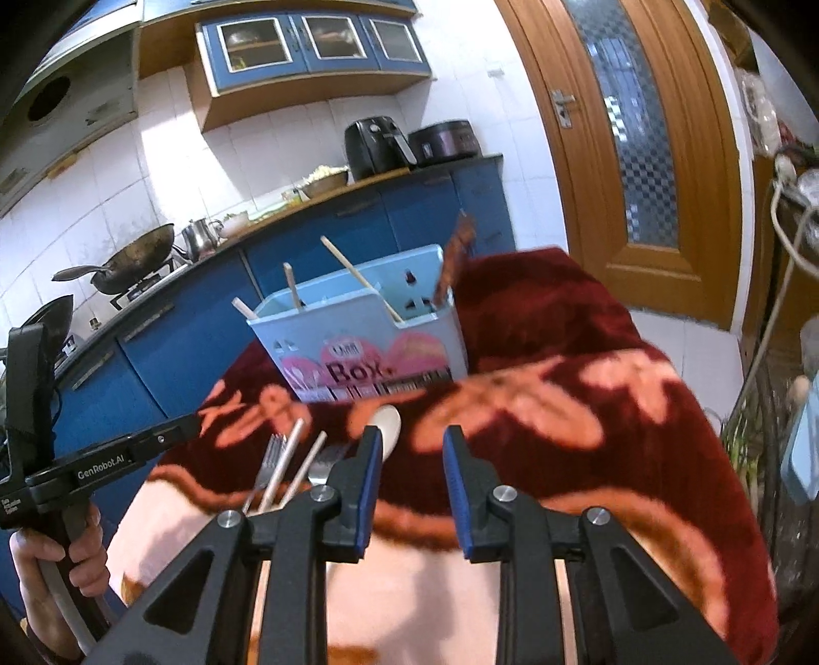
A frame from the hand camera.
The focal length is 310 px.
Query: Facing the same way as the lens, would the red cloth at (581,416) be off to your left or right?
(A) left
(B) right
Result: (B)
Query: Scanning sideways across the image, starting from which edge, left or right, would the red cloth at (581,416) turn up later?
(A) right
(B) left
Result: (B)
